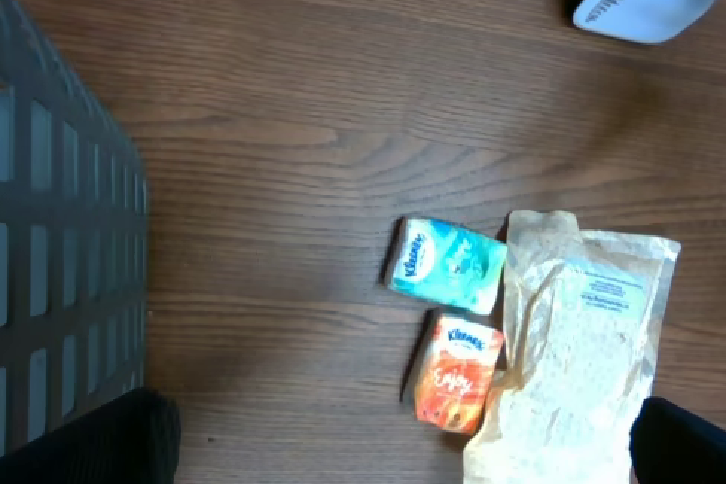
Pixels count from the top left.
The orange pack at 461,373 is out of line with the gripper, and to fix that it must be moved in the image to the left.
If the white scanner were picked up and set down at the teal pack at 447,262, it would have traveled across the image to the left.
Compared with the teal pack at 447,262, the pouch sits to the right in the photo.
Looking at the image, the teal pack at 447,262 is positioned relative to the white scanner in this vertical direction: down.
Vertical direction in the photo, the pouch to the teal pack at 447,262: up.
